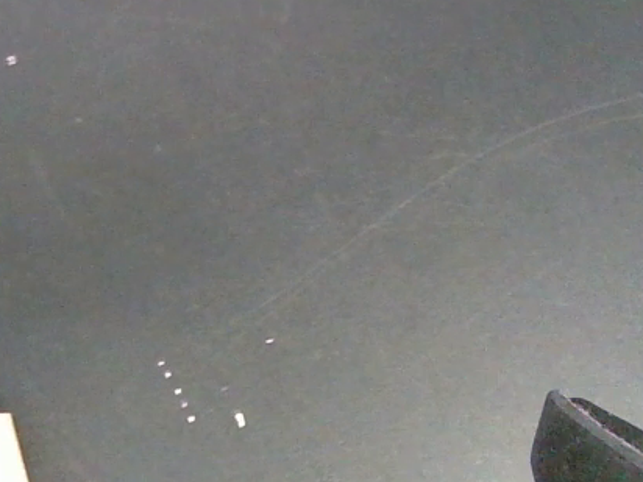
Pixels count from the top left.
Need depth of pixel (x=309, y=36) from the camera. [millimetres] 317 mm.
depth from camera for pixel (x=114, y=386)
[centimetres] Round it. 25 cm.
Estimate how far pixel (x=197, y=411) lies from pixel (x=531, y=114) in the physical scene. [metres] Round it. 0.22 m.
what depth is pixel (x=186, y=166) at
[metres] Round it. 0.29 m.
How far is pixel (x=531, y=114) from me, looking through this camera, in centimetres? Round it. 33 cm.
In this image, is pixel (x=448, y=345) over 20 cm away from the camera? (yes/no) Yes.
